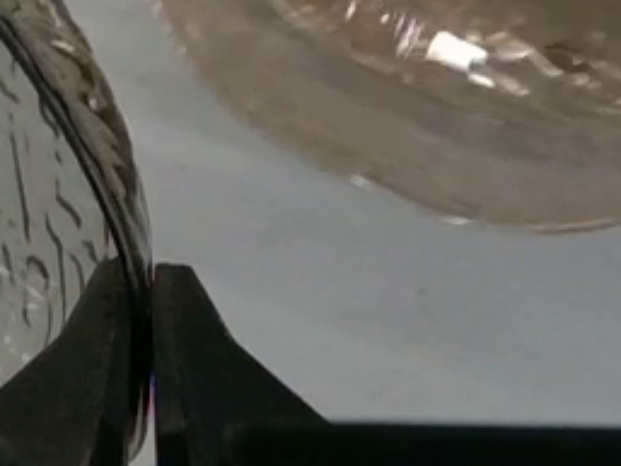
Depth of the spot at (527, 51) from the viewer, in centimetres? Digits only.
21.4
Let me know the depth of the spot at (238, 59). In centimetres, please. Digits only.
22.4
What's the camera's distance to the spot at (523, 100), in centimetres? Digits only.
21.8
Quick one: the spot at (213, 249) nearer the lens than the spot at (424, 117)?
no
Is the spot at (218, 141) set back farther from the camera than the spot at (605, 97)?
yes
